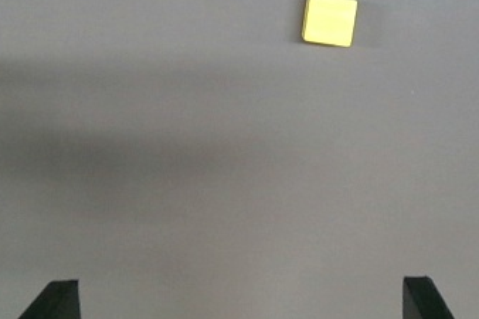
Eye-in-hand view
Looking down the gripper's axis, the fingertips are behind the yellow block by 42.4 cm.
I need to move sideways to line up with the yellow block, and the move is 6.8 cm to the right.
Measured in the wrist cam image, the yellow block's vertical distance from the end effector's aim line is 8.7 cm up.
